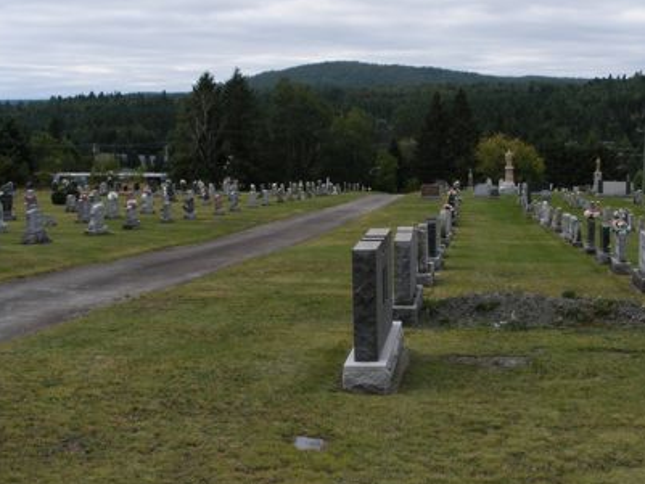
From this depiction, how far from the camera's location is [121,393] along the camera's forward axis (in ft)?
30.0

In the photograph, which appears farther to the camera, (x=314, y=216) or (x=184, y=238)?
(x=314, y=216)

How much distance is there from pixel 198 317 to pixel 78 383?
179 inches

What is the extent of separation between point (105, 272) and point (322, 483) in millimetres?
15015

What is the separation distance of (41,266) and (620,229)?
1411 centimetres

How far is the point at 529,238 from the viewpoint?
106ft

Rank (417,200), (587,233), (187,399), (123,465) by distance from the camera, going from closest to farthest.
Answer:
(123,465)
(187,399)
(587,233)
(417,200)

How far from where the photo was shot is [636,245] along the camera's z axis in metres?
28.8

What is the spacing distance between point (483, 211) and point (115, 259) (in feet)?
100

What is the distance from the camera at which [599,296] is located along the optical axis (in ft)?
54.9

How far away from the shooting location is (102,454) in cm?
729

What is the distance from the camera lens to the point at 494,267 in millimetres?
22159

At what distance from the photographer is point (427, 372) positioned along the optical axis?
10375 mm

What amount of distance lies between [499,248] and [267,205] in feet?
92.3

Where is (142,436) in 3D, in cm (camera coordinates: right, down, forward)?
(-157, 170, 773)

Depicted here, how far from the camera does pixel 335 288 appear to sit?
17712mm

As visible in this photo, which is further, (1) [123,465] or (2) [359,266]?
(2) [359,266]

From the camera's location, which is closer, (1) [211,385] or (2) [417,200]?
(1) [211,385]

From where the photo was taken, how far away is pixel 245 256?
2502cm

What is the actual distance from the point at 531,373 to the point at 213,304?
6904mm

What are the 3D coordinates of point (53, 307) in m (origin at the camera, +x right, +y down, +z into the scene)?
(-4.70, 1.15, 15.46)

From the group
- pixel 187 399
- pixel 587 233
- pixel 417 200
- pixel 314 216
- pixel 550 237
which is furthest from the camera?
pixel 417 200

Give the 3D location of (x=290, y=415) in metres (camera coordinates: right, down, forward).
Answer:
(-0.30, 1.65, 8.38)
